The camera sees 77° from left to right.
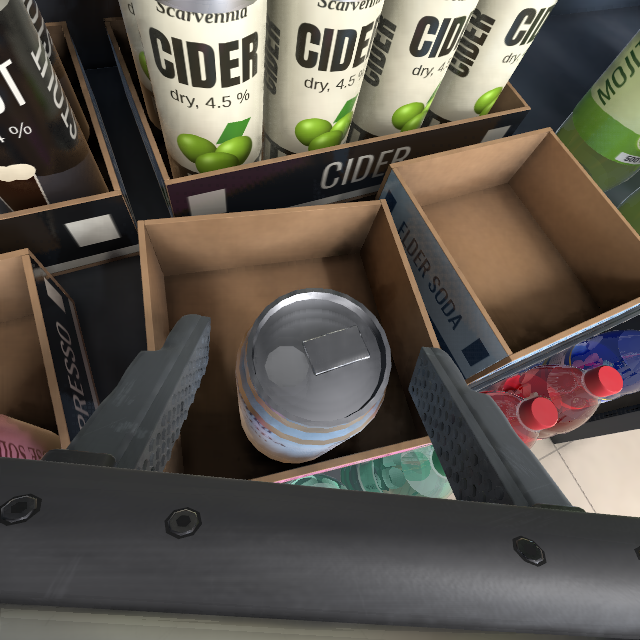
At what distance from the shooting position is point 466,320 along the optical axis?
0.676 feet

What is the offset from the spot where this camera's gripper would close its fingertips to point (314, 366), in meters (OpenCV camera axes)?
(0.000, 0.001, -0.026)

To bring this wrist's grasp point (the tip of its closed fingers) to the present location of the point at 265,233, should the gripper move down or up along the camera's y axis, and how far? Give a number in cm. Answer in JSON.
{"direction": "up", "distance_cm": 5.9}

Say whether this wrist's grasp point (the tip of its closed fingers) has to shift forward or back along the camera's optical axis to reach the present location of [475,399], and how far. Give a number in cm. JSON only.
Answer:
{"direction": "back", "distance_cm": 3.1}

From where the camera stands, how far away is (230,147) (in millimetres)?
202

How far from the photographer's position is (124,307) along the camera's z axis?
21.8 cm

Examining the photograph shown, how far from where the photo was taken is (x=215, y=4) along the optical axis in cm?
14.3

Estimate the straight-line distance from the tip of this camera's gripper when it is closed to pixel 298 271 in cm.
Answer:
9.9

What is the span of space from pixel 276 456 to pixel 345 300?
8.1 centimetres

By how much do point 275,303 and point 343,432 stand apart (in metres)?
0.046

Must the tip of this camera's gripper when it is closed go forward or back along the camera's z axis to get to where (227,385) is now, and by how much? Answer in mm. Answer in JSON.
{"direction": "forward", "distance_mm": 54}

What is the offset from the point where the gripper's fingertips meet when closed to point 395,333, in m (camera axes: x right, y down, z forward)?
(0.043, -0.006, 0.067)

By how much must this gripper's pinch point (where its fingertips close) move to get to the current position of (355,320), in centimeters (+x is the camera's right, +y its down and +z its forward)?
(1.4, -1.3, -1.5)

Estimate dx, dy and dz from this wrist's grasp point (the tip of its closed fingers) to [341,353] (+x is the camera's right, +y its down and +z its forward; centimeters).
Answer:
(0.9, -0.2, -2.3)

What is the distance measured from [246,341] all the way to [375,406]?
47mm

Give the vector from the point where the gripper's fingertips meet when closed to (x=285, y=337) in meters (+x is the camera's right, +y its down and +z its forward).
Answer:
(-0.009, -0.008, -0.022)

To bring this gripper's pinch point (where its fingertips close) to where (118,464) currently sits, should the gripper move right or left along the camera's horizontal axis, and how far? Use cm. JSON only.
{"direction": "left", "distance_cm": 3.7}

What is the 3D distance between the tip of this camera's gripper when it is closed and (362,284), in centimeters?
10.3

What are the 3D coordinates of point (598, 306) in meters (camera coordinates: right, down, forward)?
(0.186, -0.009, 0.268)

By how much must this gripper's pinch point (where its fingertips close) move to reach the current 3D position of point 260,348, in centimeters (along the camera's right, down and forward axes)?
(-1.7, -0.4, -2.5)
